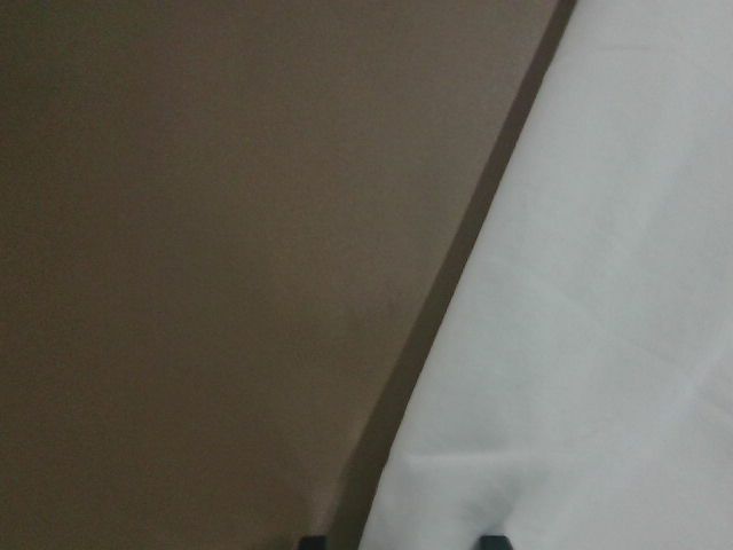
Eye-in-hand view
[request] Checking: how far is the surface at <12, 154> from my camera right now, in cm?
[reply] 14.3 cm.
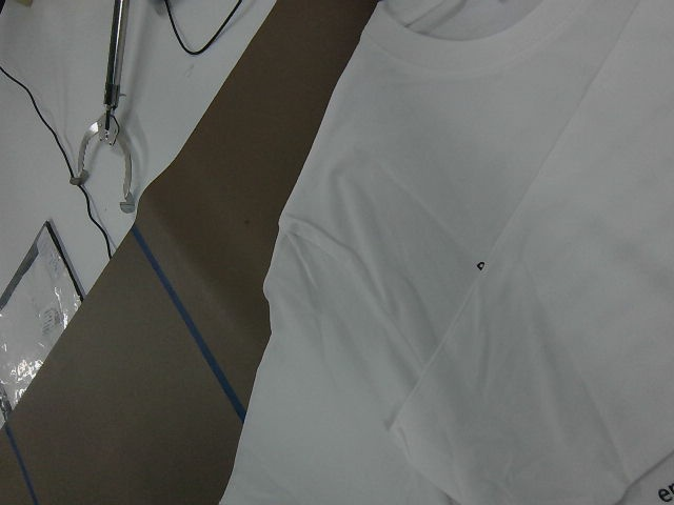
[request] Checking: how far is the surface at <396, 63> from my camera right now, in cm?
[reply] 36.0 cm.
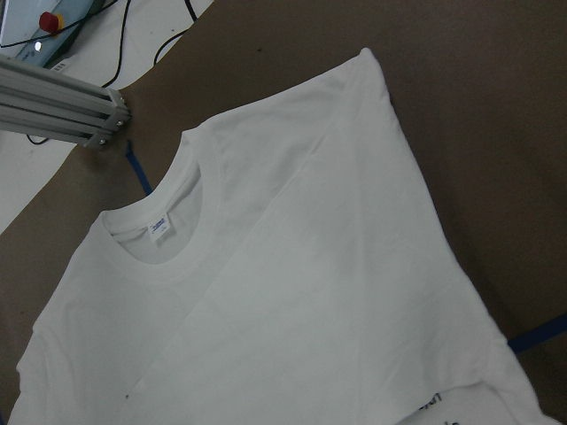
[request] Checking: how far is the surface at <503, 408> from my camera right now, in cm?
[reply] 28.2 cm.
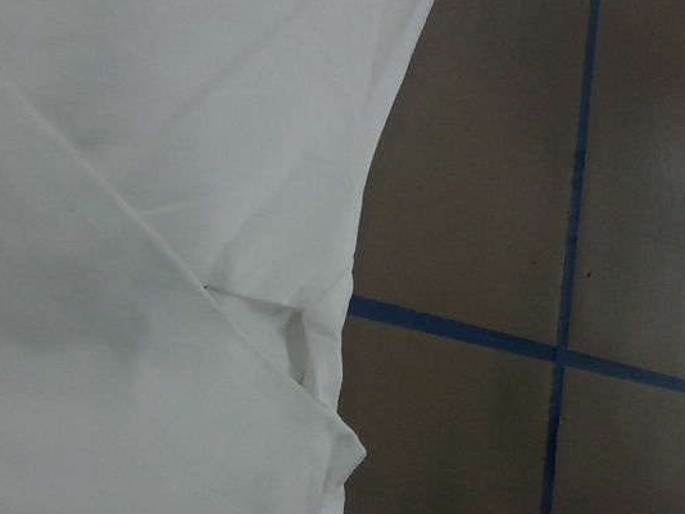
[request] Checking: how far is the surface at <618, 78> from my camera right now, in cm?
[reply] 42.9 cm.
